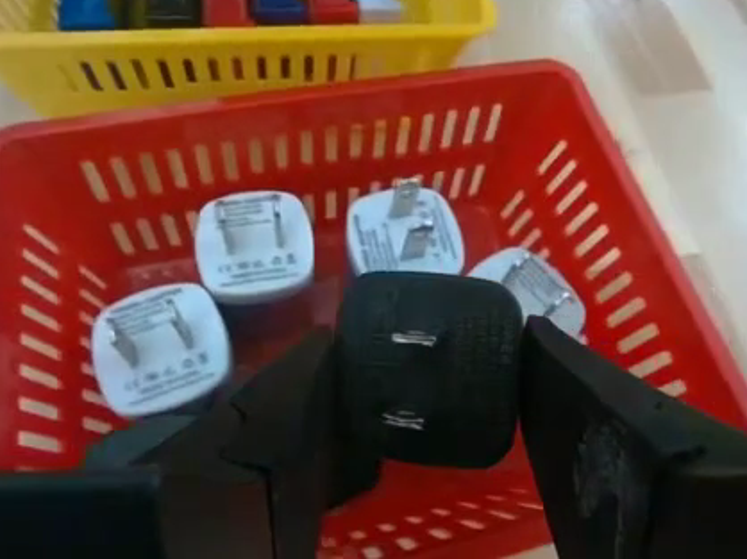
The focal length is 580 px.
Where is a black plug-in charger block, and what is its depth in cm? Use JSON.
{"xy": [429, 327], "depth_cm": 9.7}
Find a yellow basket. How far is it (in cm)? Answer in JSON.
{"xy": [79, 74], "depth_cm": 16.1}
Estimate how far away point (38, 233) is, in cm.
13.9
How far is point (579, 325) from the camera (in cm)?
14.8
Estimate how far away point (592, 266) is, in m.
0.16
